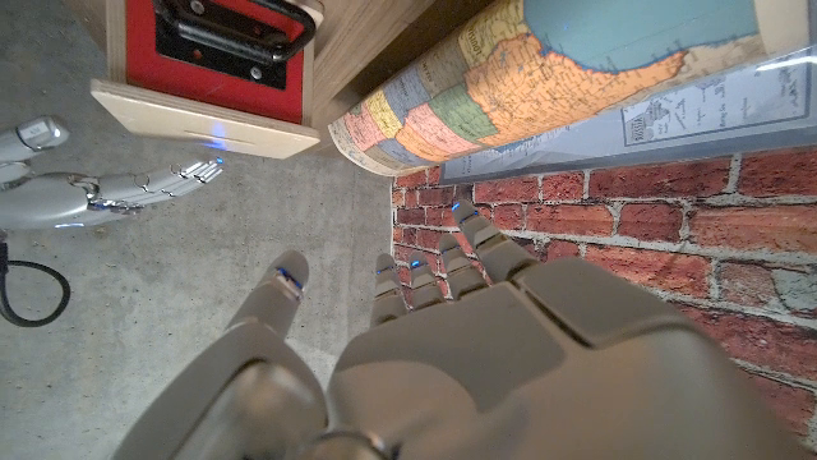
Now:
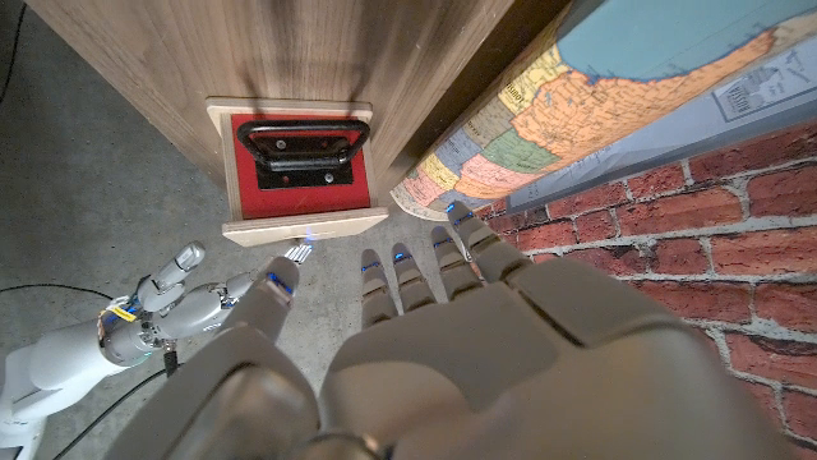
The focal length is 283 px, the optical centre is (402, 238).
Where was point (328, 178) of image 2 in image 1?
[255, 73]
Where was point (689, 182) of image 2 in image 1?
[585, 196]
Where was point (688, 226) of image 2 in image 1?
[574, 232]
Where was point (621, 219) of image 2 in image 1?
[529, 215]
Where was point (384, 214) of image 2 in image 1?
[316, 137]
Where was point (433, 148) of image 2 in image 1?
[382, 86]
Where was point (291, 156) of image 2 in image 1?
[210, 27]
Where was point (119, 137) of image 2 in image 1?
out of view
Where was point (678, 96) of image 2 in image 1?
[603, 96]
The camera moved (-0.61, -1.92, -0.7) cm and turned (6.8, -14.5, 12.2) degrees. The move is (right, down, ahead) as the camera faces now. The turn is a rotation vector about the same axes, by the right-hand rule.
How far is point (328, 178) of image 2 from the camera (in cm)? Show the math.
In image 1: (255, 73)
Lens distortion: small, but non-square pixels can throw off triangulation
Depth by eye ≈ 28.4 cm
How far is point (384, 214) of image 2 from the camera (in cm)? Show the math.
In image 1: (316, 137)
Lens distortion: small, but non-square pixels can throw off triangulation
Depth by eye ≈ 29.3 cm
